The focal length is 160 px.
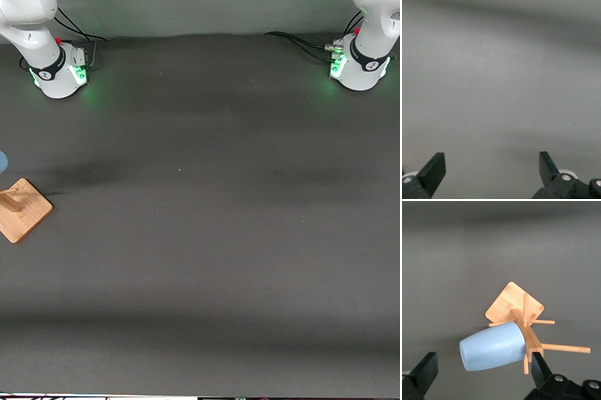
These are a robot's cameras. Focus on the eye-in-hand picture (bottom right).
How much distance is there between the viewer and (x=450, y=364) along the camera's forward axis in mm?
613

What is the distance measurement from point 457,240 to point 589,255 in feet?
1.54

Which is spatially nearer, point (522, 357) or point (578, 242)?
point (522, 357)

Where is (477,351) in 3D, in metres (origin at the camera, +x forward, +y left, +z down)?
(0.263, 0.040, 0.083)

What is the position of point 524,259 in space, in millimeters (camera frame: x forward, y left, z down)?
(571, -81, -145)

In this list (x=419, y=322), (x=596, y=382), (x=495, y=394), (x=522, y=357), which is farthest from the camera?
(x=495, y=394)

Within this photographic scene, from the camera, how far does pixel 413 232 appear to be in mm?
549

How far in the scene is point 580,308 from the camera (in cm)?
59.7

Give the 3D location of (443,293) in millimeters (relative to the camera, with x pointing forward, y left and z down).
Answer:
(578, 215, -25)

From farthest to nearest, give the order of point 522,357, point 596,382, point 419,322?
point 419,322
point 522,357
point 596,382

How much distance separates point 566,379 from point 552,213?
583mm

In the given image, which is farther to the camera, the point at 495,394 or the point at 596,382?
the point at 495,394

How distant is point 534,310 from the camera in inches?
22.85

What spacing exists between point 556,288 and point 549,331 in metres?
0.16

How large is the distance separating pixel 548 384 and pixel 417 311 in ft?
1.94

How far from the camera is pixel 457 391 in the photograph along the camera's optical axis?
0.63 m

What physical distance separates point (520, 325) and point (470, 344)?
15.2cm

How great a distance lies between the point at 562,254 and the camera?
0.57 meters

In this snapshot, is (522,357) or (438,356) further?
(438,356)

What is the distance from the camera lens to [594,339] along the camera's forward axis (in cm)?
61.4

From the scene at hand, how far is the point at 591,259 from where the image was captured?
577 millimetres

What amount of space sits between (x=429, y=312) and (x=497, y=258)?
32.3cm

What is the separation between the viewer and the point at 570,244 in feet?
1.87
